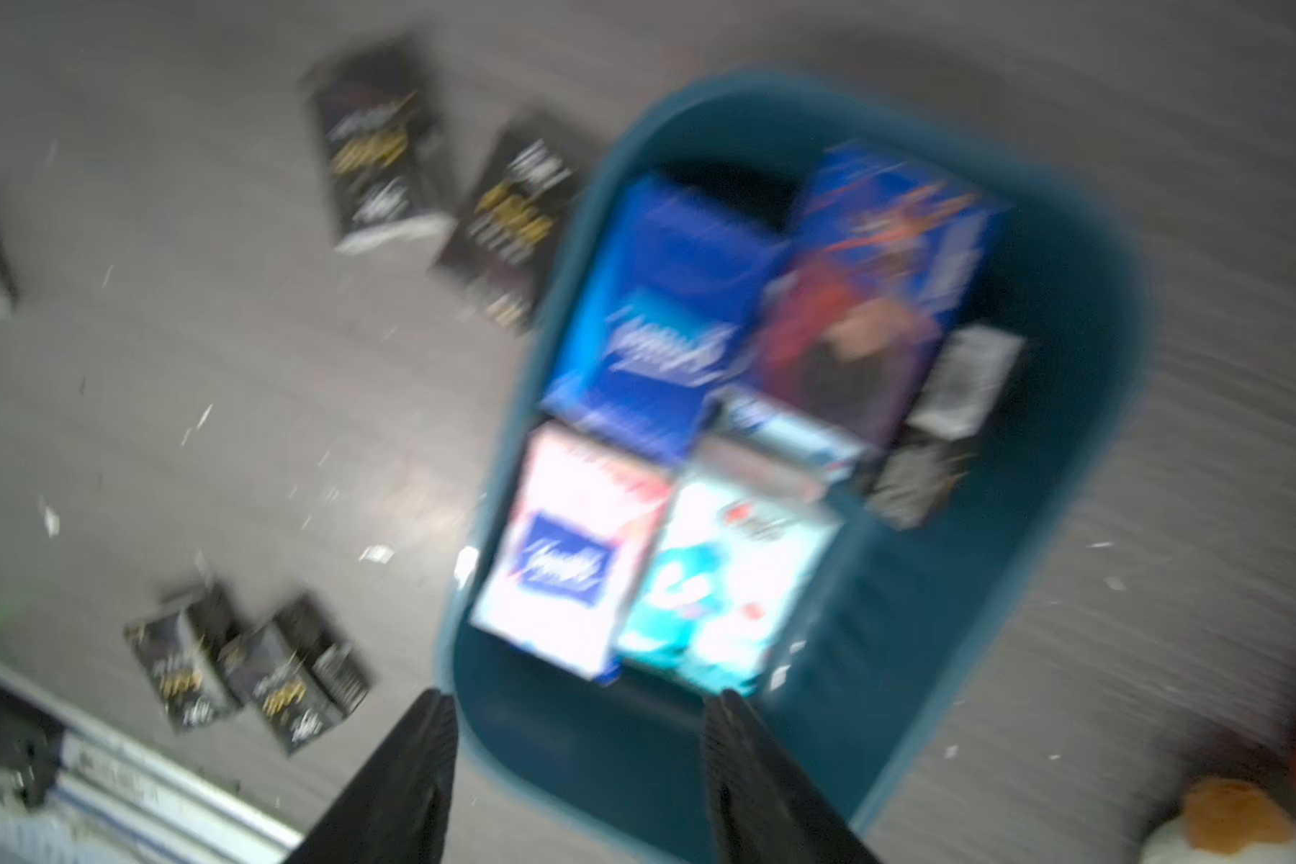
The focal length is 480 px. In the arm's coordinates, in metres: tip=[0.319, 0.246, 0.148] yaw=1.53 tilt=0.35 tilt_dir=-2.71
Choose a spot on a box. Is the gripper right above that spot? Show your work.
Box: at (1044, 448)
Where the gripper would land: (629, 555)
Offset right in the picture ~ 0.127 m
Offset up in the picture ~ 0.039 m
Picture right, in the arm's axes = (cos(yaw), sin(yaw)) = (cos(1.53), sin(1.53)) = (0.041, 0.999)
Picture up, in the arm's axes = (-sin(yaw), cos(yaw)) = (-0.999, 0.041)
Move = offset right * picture right + offset up * picture up = 0.127 * (0.041, 0.999) + 0.039 * (-0.999, 0.041) = (-0.034, 0.128) m
Goal = tip + move = (0.319, 0.246) + (-0.034, 0.128) = (0.285, 0.374) m
Distance to move = sqrt((-0.034)**2 + 0.128**2) = 0.132 m
Lined up (within 0.02 m)? 0.132 >= 0.02, so no
